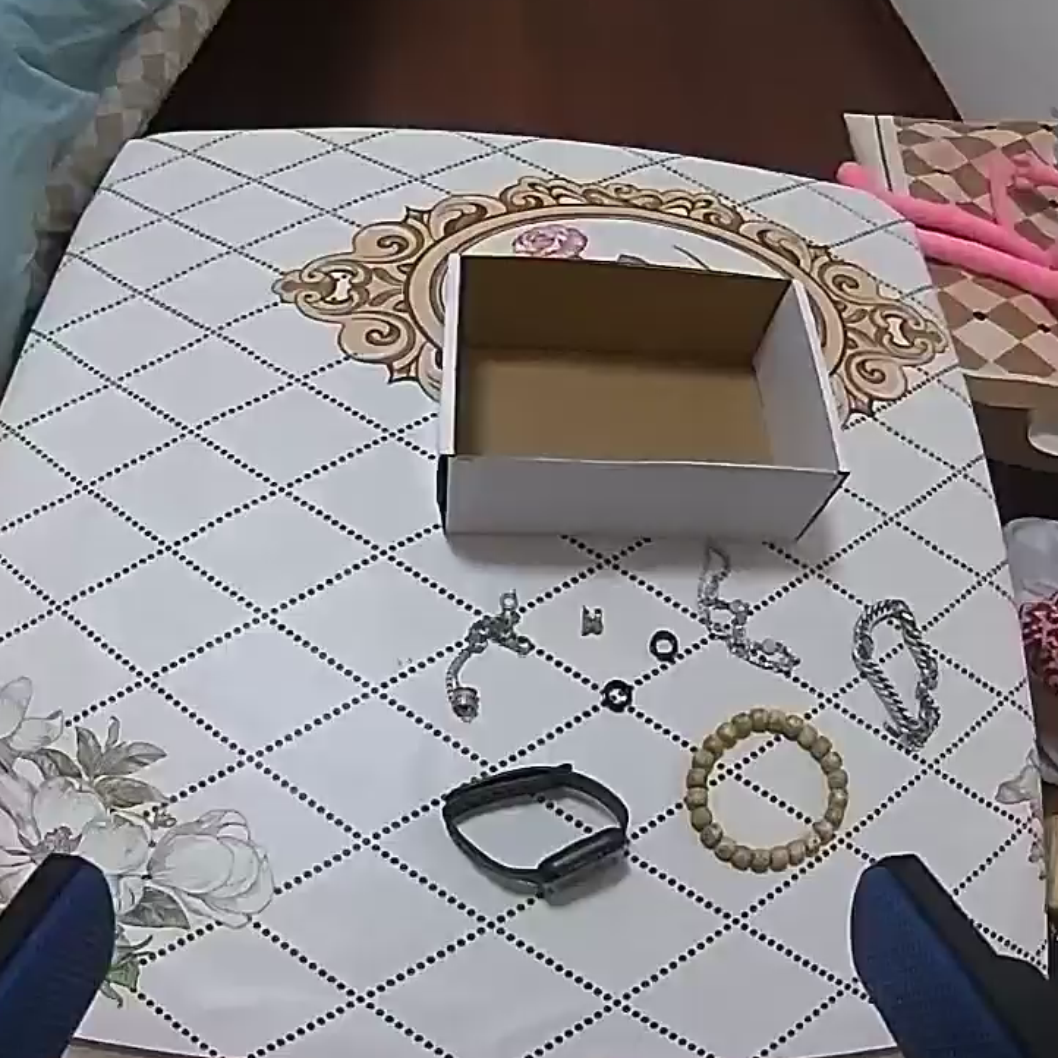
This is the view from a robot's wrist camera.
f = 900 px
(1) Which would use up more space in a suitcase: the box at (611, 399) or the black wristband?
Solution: The box.
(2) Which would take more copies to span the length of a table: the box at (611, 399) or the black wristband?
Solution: The black wristband.
